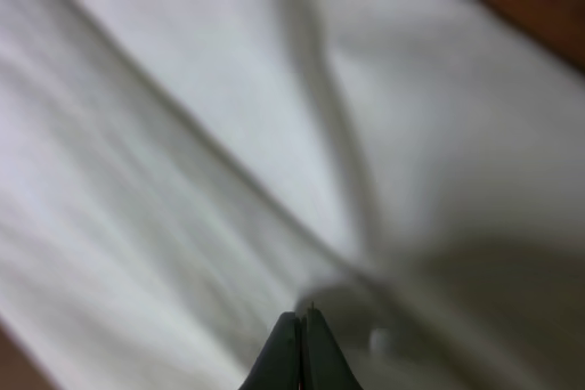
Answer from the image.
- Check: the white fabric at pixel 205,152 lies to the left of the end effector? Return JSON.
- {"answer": true}
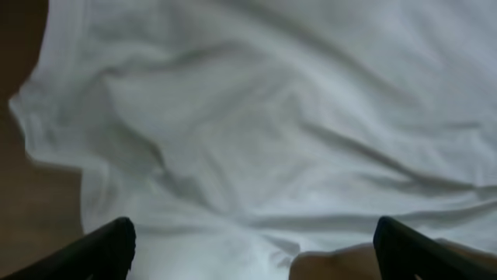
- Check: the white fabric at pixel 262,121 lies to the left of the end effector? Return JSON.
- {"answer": false}
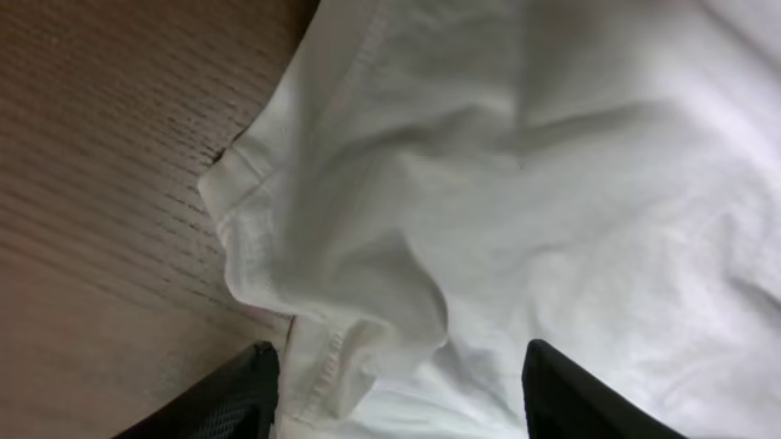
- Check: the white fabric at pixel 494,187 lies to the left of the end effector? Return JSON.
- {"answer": false}
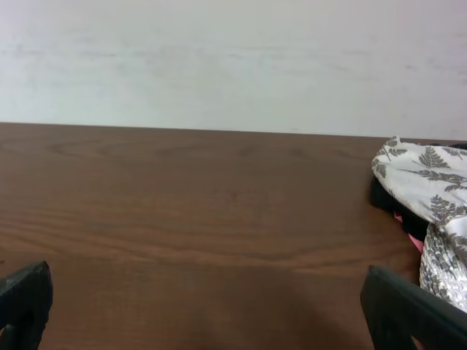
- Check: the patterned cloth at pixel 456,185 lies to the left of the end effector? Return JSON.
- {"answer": false}
